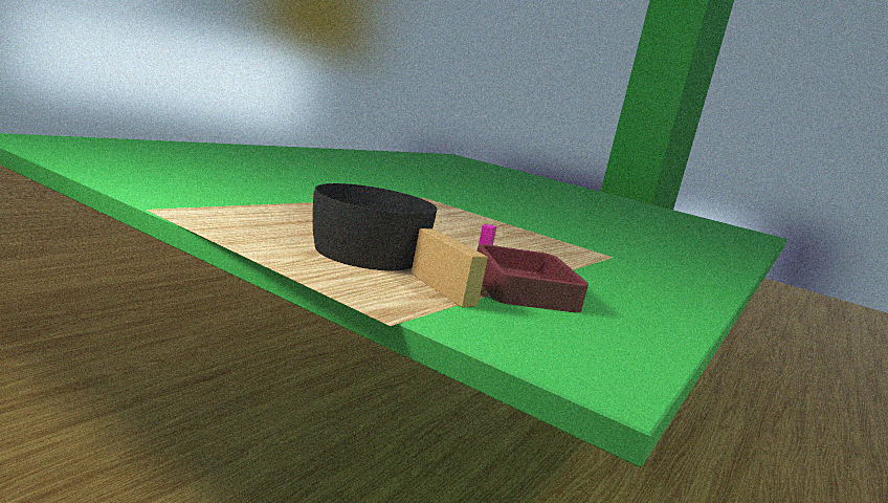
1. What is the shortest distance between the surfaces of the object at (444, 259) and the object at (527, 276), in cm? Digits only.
4
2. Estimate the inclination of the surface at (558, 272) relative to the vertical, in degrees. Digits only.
0
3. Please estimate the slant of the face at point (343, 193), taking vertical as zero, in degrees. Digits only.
2
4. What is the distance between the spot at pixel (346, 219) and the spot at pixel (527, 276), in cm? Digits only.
24
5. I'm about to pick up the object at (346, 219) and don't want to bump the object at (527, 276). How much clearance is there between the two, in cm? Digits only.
6
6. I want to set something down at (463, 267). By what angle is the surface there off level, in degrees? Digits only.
90
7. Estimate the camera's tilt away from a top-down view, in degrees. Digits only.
76
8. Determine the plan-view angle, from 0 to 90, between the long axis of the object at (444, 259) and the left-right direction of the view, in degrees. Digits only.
56
